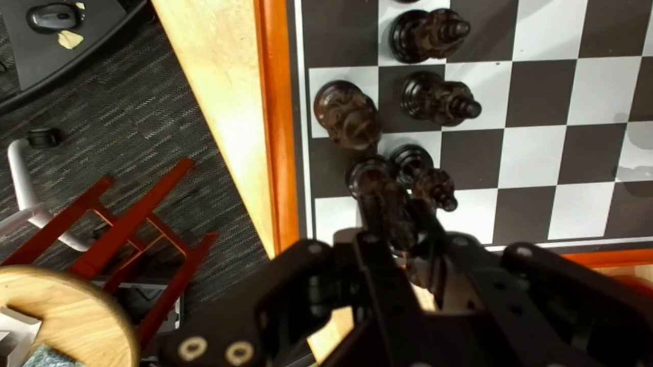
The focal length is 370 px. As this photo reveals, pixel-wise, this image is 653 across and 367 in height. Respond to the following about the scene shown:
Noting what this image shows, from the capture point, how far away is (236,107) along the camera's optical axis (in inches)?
9.33

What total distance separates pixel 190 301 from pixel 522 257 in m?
1.485

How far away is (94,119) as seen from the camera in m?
1.205

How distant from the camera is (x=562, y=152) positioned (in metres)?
0.238

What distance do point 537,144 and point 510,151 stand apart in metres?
0.018

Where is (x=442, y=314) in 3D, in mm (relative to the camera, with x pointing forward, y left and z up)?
(96, -30, -33)

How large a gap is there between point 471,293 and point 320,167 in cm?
14.4

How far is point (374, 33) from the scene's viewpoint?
210mm

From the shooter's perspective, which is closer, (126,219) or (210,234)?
(126,219)

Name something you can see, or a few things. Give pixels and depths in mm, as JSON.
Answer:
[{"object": "checkered board", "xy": [535, 155], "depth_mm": 238}]

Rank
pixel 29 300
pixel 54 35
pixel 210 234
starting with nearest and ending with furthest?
pixel 29 300
pixel 54 35
pixel 210 234

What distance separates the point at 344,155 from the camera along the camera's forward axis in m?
0.230

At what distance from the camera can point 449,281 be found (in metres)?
0.123

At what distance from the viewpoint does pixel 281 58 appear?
0.703 ft

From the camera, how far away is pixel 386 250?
0.122 meters

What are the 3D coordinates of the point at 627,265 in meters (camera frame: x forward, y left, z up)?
(0.277, -0.222, -0.060)

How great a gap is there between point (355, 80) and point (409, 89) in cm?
3.1

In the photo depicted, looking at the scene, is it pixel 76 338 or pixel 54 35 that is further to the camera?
pixel 54 35
